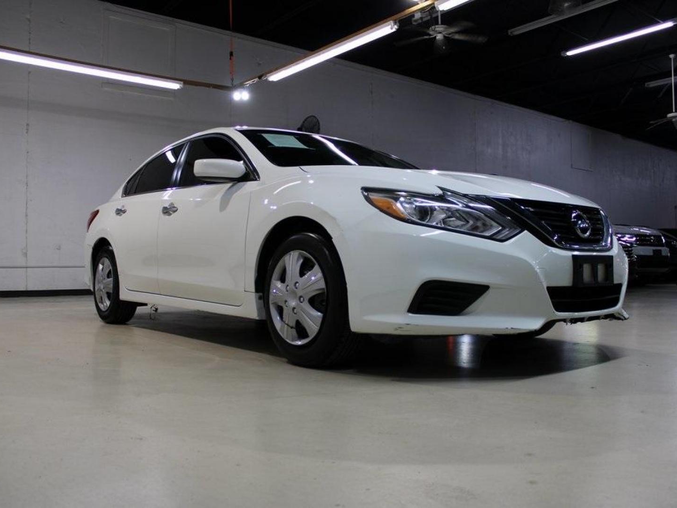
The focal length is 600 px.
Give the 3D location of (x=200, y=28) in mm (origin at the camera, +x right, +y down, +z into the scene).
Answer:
(-2296, -3763, 10074)

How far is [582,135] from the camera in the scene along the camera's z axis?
708 inches

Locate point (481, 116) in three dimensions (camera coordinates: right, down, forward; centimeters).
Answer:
(352, -338, 1484)

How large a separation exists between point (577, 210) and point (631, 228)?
7198 millimetres

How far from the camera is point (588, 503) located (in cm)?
135

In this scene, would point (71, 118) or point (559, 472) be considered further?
point (71, 118)

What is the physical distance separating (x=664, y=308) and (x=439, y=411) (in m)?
5.26

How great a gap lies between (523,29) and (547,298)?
8.50 m

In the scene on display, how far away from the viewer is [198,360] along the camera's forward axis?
3.17m

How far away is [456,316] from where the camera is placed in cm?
258

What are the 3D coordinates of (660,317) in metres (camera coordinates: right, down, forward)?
(2.93, 0.57, 5.49)

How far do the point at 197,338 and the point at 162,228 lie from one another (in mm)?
766

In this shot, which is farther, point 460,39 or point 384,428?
point 460,39

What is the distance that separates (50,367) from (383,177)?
1.86 meters

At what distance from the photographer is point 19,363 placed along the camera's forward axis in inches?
120

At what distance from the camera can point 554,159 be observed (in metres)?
16.9

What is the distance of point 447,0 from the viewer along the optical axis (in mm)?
6174

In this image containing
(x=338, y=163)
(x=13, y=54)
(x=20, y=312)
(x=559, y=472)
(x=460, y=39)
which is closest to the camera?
(x=559, y=472)

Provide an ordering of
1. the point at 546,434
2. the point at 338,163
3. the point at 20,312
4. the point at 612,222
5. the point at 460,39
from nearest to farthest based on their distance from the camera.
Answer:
the point at 546,434, the point at 338,163, the point at 20,312, the point at 460,39, the point at 612,222

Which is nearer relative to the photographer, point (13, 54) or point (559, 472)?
point (559, 472)

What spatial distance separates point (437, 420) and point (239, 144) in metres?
2.16

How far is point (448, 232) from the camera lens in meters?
2.56

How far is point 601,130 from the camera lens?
18.8 m
